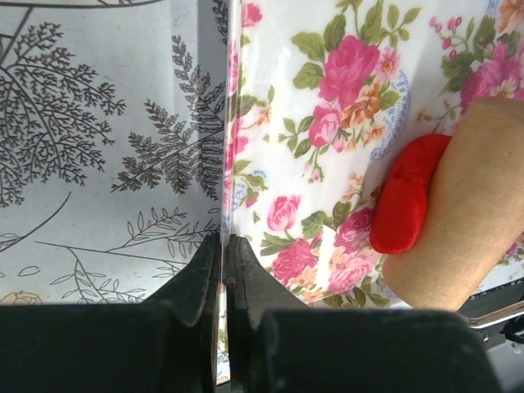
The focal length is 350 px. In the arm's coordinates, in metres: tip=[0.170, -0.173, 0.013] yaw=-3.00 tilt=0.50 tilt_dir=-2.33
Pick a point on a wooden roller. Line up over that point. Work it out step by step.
Wooden roller: at (510, 160)
Where the gripper would land: (224, 238)
Gap right in the image ~ 0.096 m
Gap up in the image ~ 0.040 m
Image right, in the arm's axes = (cos(yaw), sin(yaw)) = (cos(-3.00), sin(-3.00)) = (-0.990, -0.141)
Image up, in the arm's axes = (-sin(yaw), cos(yaw)) = (0.141, -0.990)
Move = gap right * image right + gap up * image up = 0.096 * (-0.990, -0.141) + 0.040 * (0.141, -0.990) = (-0.089, -0.053) m
New position = tip + move = (0.170, -0.173) + (-0.089, -0.053) = (0.081, -0.226) m
Length of the move = sqrt((-0.089)**2 + (-0.053)**2) = 0.104 m
Lined up to begin with (within 0.02 m)? 0.104 >= 0.02, so no
